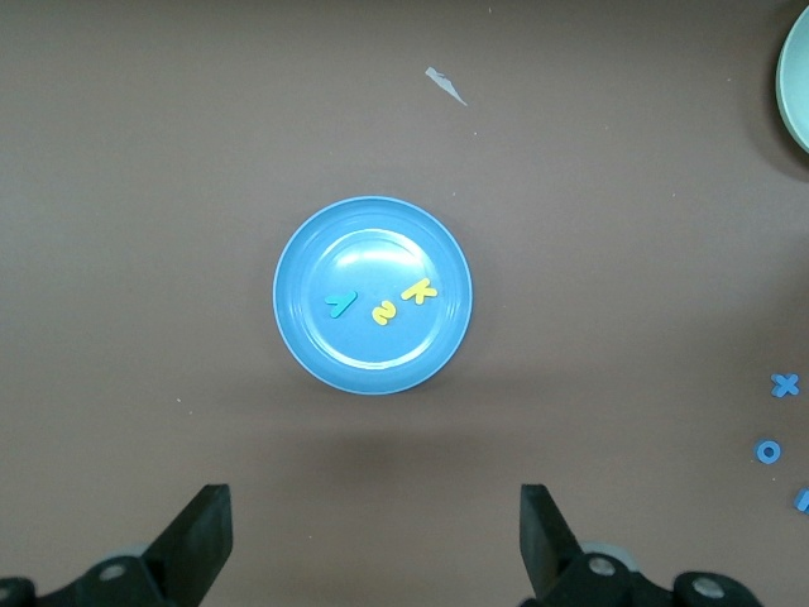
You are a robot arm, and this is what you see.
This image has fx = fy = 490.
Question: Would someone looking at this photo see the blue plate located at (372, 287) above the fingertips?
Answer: Yes.

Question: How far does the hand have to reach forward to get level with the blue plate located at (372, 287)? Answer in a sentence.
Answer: Looking down the gripper's axis, the fingertips are behind the blue plate located at (372, 287) by 344 mm.

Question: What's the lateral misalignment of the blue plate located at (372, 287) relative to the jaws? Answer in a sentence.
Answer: The off-center distance of the blue plate located at (372, 287) from the gripper centerline is 27 mm to the left.

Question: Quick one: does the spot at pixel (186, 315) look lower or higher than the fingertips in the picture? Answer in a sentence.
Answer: In the picture, the spot at pixel (186, 315) appears higher than the fingertips.

